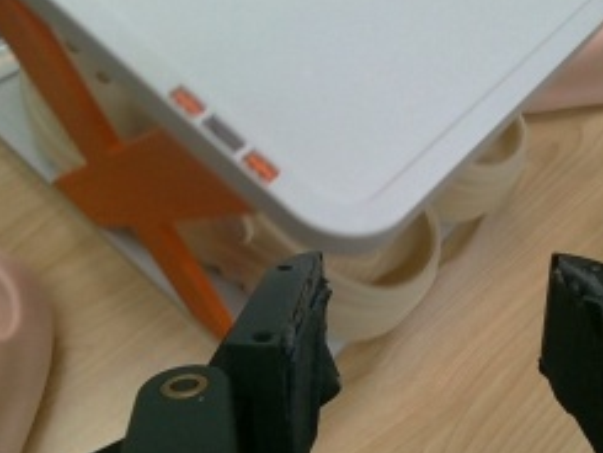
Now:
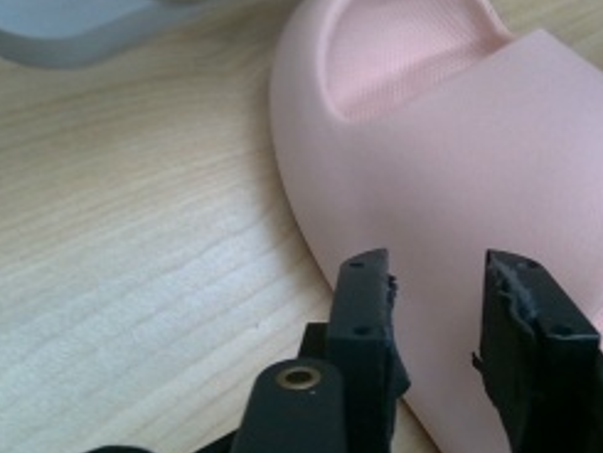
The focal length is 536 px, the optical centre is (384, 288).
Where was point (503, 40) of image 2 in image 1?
hidden
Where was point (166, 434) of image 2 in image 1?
out of view
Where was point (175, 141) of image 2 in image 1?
[363, 422]
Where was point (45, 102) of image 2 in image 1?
hidden
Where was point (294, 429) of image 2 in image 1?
on the gripper
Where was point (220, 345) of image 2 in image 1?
out of view
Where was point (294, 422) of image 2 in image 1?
on the gripper
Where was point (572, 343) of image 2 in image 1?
on the gripper
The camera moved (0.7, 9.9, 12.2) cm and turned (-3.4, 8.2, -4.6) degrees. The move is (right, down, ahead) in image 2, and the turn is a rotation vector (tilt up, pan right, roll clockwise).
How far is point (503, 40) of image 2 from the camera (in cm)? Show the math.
Match in image 1: hidden, so can't triangulate
Estimated depth ≈ 19.3 cm
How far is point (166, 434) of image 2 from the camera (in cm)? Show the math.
Match in image 1: out of view, so can't triangulate
Estimated depth ≈ 13.9 cm
